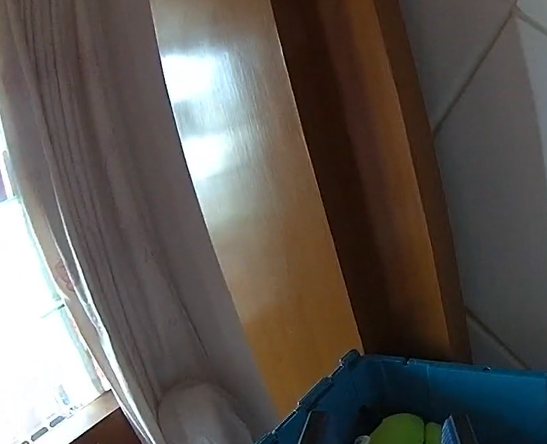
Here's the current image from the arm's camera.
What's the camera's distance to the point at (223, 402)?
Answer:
around 119.1 centimeters
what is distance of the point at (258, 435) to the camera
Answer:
around 131.8 centimeters
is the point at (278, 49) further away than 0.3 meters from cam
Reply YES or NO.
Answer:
YES
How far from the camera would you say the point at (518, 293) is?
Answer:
around 53.5 centimeters
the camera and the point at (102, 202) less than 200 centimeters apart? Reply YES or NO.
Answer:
YES
